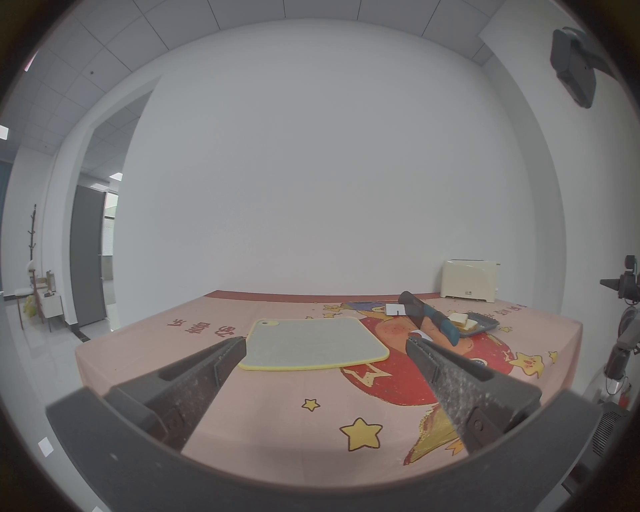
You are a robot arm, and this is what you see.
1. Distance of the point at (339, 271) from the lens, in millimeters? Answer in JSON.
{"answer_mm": 686}
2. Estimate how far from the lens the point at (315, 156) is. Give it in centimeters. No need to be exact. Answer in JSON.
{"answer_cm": 67}
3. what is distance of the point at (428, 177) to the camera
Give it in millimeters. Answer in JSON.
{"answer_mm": 686}
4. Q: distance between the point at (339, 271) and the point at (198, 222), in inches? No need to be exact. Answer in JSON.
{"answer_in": 25}
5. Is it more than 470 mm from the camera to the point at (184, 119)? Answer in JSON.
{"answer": true}
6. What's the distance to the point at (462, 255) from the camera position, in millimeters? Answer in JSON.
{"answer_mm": 696}
